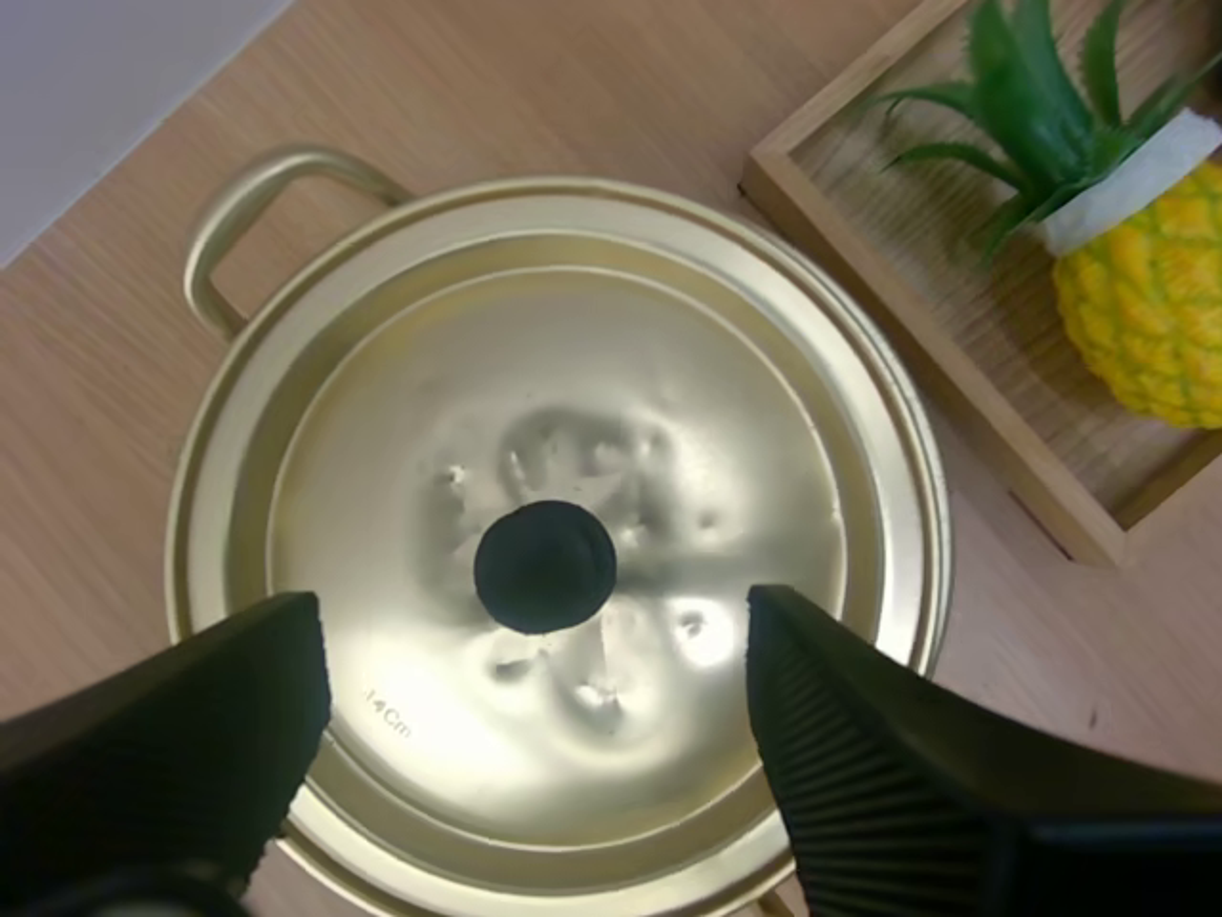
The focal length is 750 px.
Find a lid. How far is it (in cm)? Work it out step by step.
Position in the image: (575, 344)
Edge pixels: (167, 547), (949, 547)
Size in pixels = 949 - 167 = 782 px
Real size ~ 17.3 cm
Distance from the camera = focal length * real size / size in pixels = 750 * 17.3 / 782 = 16.6 cm
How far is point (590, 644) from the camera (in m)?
0.162
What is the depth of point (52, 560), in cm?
24.8
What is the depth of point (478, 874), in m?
0.164
